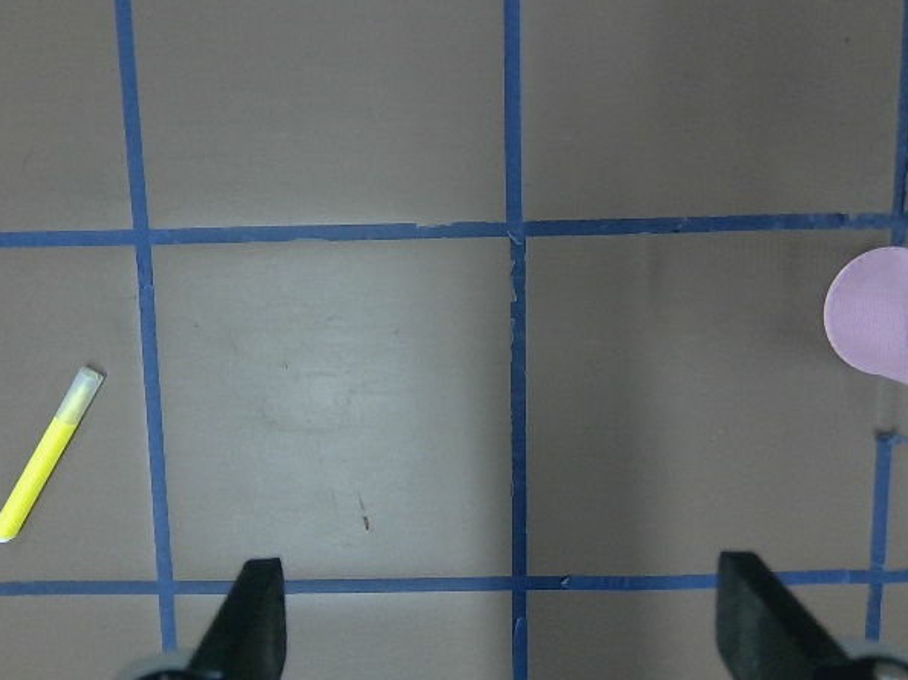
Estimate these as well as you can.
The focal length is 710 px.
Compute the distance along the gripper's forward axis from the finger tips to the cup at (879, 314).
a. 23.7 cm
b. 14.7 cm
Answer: a
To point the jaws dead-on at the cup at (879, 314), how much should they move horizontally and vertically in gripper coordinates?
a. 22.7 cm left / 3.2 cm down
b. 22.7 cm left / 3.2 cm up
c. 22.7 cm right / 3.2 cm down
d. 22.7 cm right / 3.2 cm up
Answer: d
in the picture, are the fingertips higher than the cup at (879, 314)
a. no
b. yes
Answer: a
